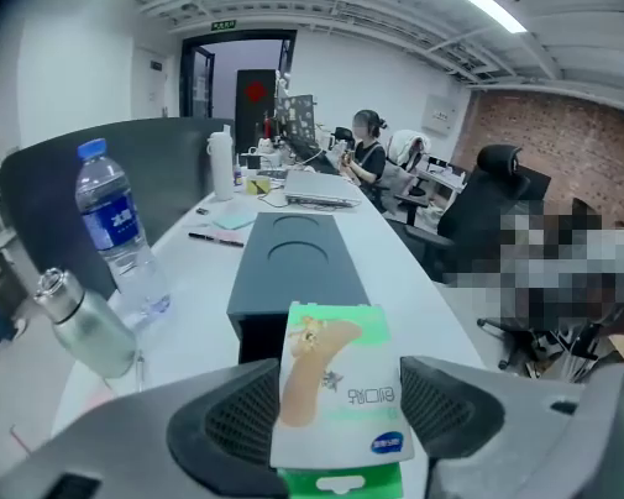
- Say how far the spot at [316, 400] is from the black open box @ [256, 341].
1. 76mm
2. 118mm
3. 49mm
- 2
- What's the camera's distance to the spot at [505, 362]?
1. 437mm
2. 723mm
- 2
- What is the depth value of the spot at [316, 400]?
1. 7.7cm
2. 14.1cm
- 1
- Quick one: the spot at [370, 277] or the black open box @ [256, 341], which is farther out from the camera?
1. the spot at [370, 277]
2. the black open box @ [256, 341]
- 1
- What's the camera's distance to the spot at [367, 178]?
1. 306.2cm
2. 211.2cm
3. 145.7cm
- 3
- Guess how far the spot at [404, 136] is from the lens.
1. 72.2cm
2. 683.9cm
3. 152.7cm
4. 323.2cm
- 3
